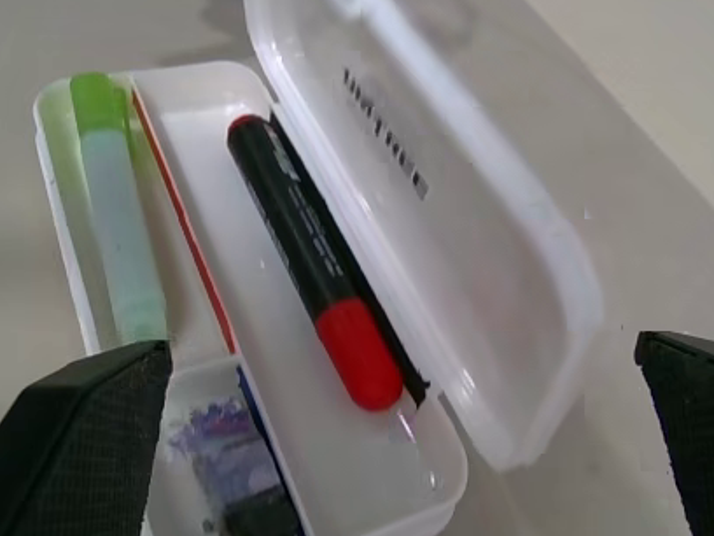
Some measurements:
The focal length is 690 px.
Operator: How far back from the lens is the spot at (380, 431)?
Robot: approx. 8.4 in
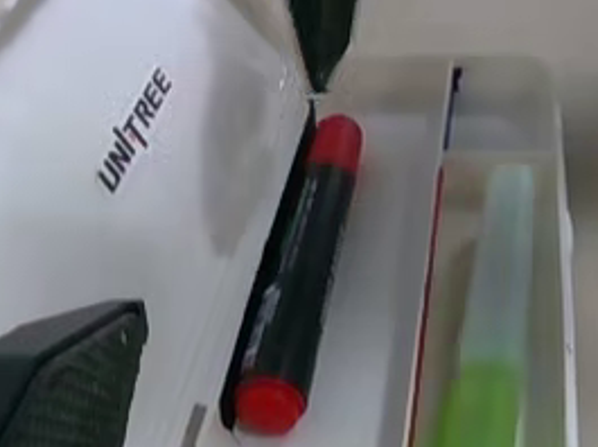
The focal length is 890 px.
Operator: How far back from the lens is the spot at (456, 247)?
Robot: approx. 10.3 in
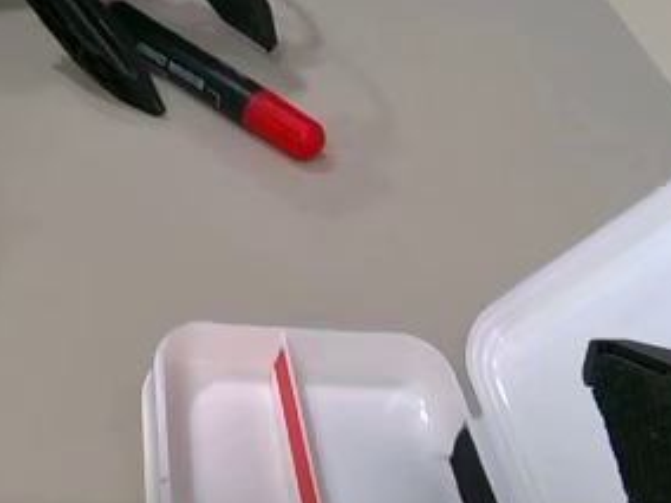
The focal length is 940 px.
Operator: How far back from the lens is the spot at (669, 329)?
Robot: approx. 9.5 in
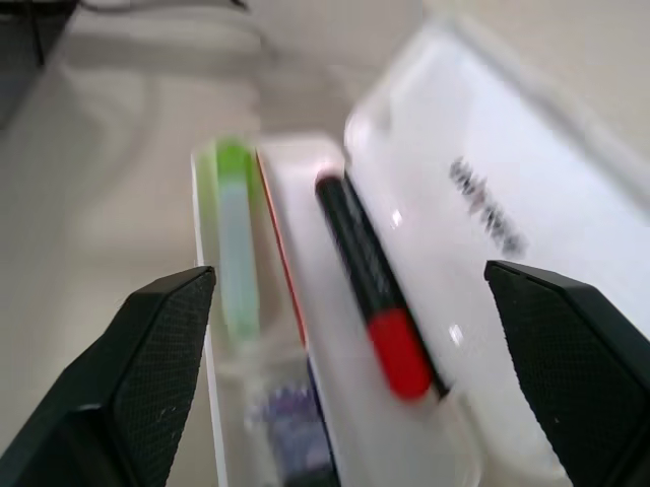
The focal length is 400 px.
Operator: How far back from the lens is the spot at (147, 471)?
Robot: approx. 2.5 in
